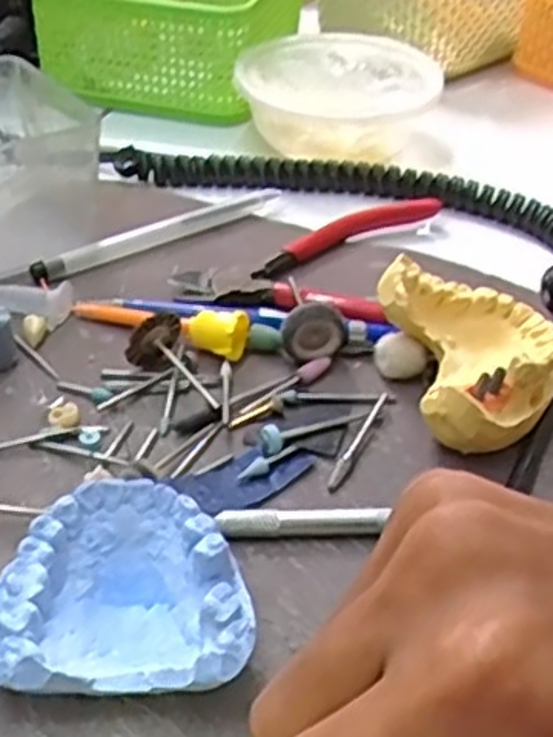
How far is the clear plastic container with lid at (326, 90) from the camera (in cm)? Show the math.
Edges: (234, 81), (442, 93)
Physical size ≈ 11.0 cm
Size in pixels = √((442 - 234)² + (93 - 81)²) = 208 px
Focal length ≈ 930 px
Distance from the camera = focal length · physical size / size in pixels = 930 · 11.0 / 208 = 49.2 cm
